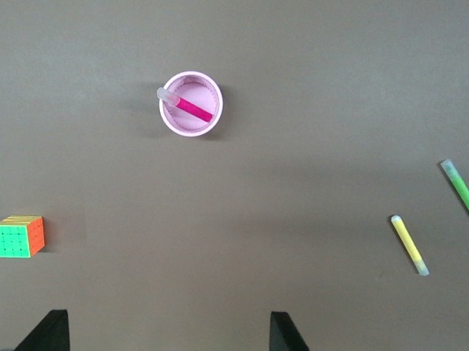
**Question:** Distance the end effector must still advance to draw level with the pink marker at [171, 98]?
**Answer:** About 0.329 meters along the axis.

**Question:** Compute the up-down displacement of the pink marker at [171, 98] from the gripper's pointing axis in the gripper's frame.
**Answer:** About 0.180 meters up.

